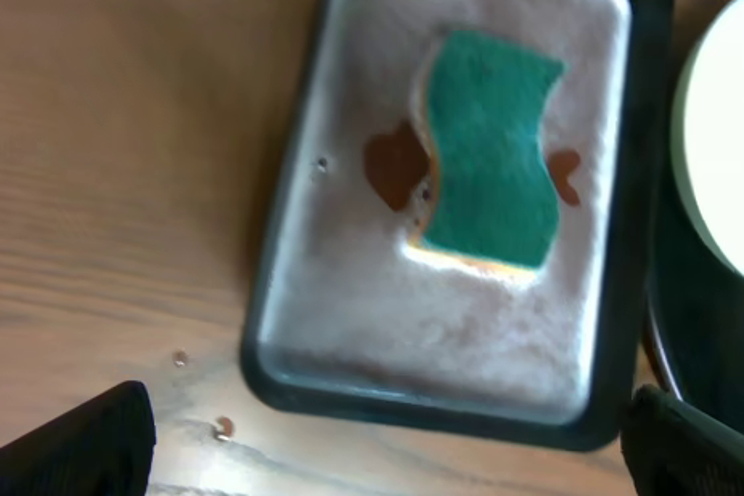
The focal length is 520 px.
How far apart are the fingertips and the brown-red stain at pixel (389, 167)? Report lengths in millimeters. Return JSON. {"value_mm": 187}
